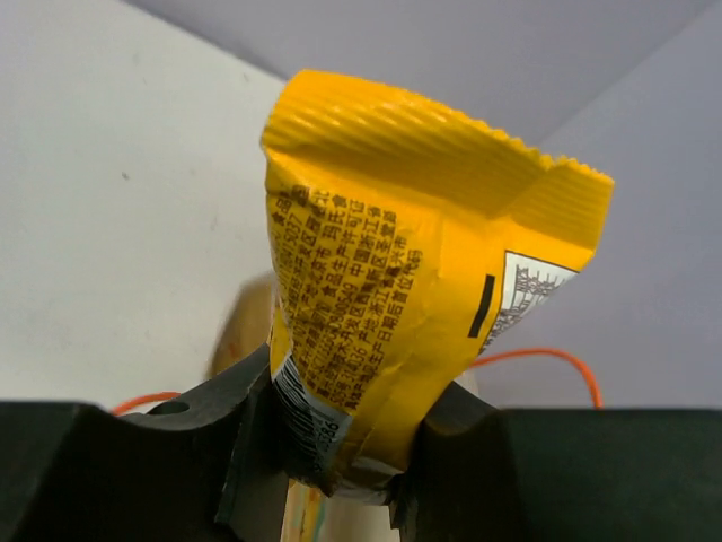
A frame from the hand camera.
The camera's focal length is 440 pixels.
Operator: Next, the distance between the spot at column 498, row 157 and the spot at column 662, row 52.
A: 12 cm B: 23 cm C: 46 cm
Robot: C: 46 cm
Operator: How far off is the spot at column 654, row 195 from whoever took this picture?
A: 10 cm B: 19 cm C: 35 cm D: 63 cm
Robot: C: 35 cm
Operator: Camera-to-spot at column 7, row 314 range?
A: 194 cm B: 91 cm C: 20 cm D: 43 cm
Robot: D: 43 cm
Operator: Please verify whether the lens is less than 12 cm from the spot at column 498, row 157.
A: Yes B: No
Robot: A: Yes
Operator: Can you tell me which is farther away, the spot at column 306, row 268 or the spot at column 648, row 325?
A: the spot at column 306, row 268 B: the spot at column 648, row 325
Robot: B: the spot at column 648, row 325
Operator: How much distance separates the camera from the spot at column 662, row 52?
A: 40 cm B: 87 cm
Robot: A: 40 cm
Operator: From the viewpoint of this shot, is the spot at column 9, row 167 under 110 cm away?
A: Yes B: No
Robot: A: Yes
